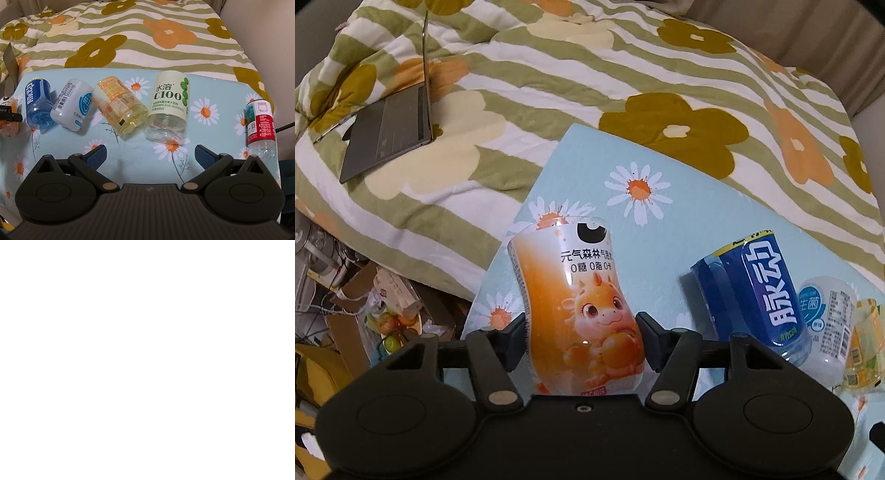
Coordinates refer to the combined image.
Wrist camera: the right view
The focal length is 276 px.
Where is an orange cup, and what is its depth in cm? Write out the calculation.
Position in the image: (579, 303)
Endpoints: (525, 313), (622, 293)
Apparent span = √((622 − 525)² + (313 − 293)²) = 99 px
Real span ≈ 4.5 cm
Depth = focal length × real span / apparent span = 276 × 4.5 / 99 = 12.5 cm
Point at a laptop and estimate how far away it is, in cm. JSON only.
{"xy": [391, 133], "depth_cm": 41.2}
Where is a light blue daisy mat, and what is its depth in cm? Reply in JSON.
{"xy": [663, 229], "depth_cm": 19.9}
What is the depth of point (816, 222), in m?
0.444
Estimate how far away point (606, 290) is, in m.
0.120
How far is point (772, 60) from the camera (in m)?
0.723
